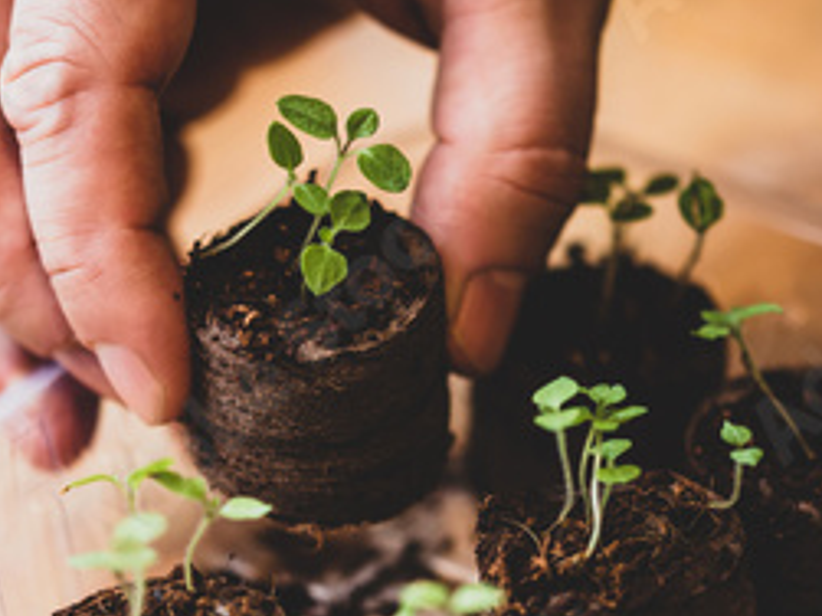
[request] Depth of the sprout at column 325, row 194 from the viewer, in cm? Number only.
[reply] 40.1
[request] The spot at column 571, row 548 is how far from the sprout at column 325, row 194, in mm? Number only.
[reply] 69
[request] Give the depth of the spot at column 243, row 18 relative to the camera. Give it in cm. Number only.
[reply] 55.0
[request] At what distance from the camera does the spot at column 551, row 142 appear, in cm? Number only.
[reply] 43.3
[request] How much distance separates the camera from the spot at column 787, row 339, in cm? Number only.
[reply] 49.4
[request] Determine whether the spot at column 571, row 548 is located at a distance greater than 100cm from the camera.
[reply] no
